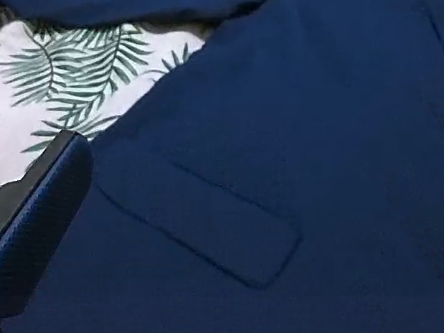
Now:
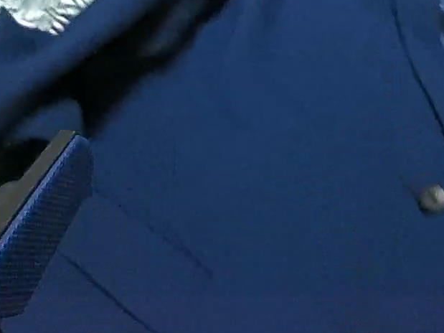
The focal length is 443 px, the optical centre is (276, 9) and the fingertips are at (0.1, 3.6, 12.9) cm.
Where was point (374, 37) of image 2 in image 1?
[414, 35]
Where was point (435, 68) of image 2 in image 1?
out of view
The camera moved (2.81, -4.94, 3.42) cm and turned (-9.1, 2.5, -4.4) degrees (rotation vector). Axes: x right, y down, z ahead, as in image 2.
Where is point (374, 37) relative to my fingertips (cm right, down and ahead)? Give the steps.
Same point in image 1: (414, 35)
Lens distortion: small
With the camera's turn undone = (414, 35) rotated by (9.1, -2.5, 4.4) degrees = (394, -26)
Shift in y = -26 - 37 = -63 px
Pixels from centre = -26 - 9 = -35 px
Depth = (focal length * move down - pixels from centre * move ahead) / shift = (443 * (-4.94) - (-35) * 3.42) / (-63) = (-2188.42 - (-119.7)) / (-63) = -2068.72 / (-63) = 32.8 cm
Right of the camera: about 7.4 cm
Down from the camera: about 2.2 cm
From the fingertips = (right, down, depth) - fingertips = (7.4, 2.2, 32.8) - (0.1, 3.6, 12.9) = (7.3, -1.4, 19.9) cm
Between the fingers? no
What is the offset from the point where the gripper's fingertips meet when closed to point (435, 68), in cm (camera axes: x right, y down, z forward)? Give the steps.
Same point in image 1: out of view, so can't triangulate
Depth: about 32.0 cm
Right of the camera: about 12.1 cm
Down from the camera: about 4.5 cm
From the fingertips = (right, down, depth) - fingertips = (12.1, 4.5, 32.0) - (0.1, 3.6, 12.9) = (12.0, 0.9, 19.1) cm
Between the fingers? no
